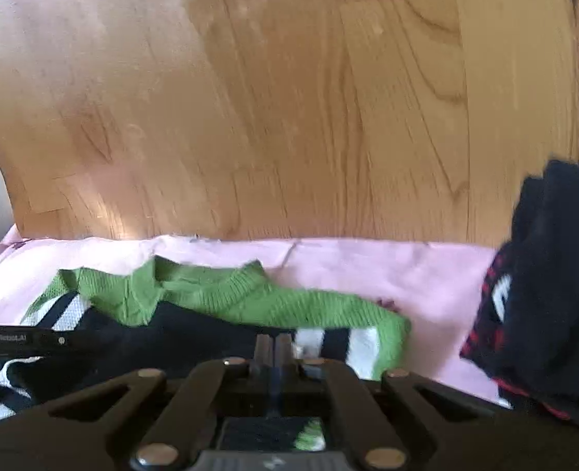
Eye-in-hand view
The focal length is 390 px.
Estimate depth: the point at (99,188). [inches] Roughly is fine. Digits only. -> 17
Let me know the depth of the point at (299,215). [inches] Roughly is fine. Digits only. -> 14
How far into the scene is the point at (309,114), counting from the camera? [inches] Roughly is fine. Digits only. -> 12
Checking: how far is the point at (265,117) from the point at (99,188)? [inches] Roughly is fine. Digits only. -> 10
How far would I have to move to get from the point at (380,133) to the point at (309,114) in a straight line? [inches] Roughly is fine. Digits only. -> 2
From the camera's viewpoint, is the point at (265,117) closer in than the point at (531,138)? Answer yes or no. -> No.
